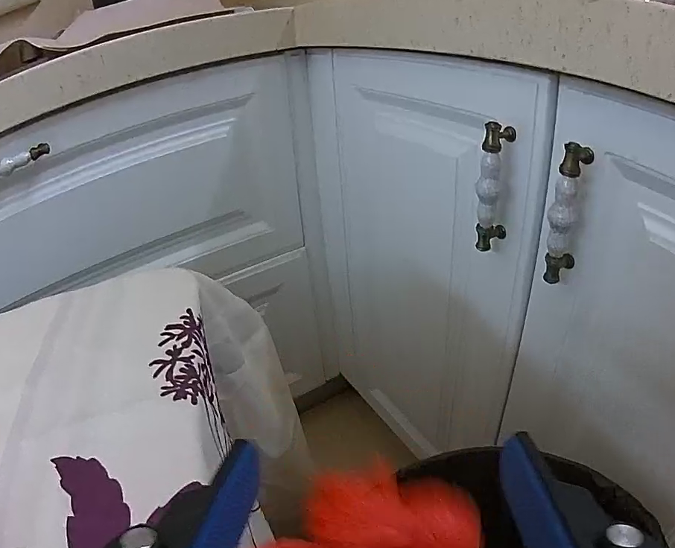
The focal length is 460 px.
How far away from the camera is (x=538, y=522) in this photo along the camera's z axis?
0.08 meters

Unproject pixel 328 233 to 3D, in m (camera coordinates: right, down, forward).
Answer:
(-0.015, -0.066, 0.746)

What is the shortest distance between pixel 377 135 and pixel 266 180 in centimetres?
20.6

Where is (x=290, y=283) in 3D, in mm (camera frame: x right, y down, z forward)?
(-81, 15, 779)

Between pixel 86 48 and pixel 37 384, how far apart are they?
1.375 ft

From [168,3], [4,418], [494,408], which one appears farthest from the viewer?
[168,3]

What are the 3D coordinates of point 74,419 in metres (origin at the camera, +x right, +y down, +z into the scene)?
(-0.137, 0.069, 0.198)

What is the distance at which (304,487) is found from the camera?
0.47 metres

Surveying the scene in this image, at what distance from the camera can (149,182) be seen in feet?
1.89

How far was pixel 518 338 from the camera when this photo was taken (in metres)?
0.44

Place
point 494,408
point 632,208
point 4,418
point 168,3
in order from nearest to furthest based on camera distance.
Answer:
point 4,418 → point 632,208 → point 494,408 → point 168,3

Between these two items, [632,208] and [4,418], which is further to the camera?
[632,208]

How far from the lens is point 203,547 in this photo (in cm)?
7.3

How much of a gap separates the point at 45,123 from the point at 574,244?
59.0cm

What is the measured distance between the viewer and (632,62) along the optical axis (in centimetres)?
21.7

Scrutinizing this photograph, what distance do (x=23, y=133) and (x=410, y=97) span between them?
1.508ft

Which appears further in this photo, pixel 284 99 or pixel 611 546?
pixel 284 99

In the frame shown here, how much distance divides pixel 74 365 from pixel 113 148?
0.39 m

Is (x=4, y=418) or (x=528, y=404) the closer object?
(x=4, y=418)

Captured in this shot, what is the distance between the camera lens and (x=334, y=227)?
72.0cm

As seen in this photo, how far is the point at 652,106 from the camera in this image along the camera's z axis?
0.778ft

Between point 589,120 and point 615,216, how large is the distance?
0.246 ft

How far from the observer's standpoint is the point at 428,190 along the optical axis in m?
0.49
